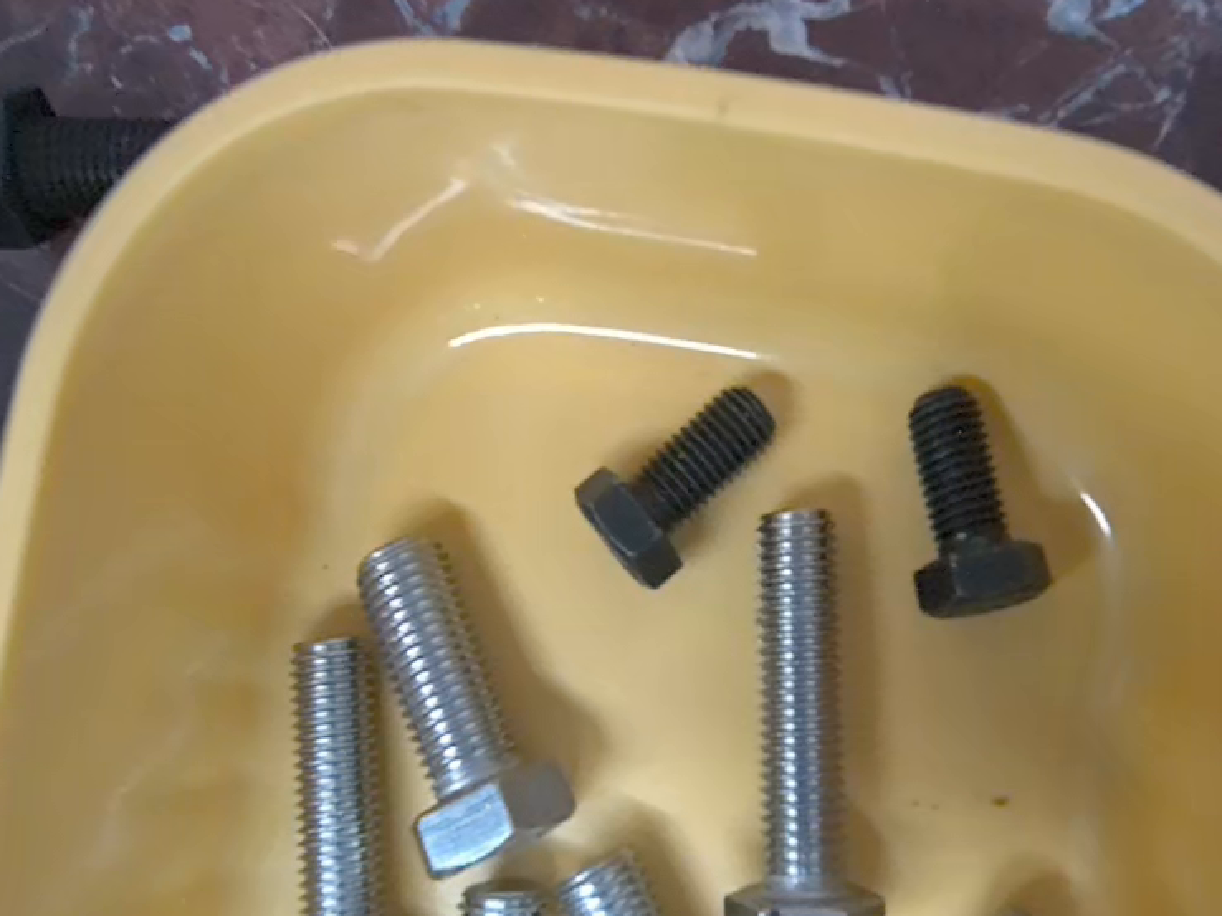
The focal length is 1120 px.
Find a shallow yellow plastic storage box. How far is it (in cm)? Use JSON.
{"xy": [434, 271], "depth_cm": 17.8}
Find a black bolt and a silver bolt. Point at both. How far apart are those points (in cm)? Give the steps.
Black bolt: at (632, 513), depth ≈ 17.3 cm
Silver bolt: at (500, 796), depth ≈ 16.8 cm
Offset in the image plane ≈ 4.4 cm
Depth offset = 17.3 − 16.8 = 0.5 cm
Total distance = √(offset in the image plane² + depth offset²) = √(4.4² + 0.5²) = 4.4 cm
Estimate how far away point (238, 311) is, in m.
0.157
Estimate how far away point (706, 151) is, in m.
0.132
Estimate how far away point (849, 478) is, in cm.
18.5
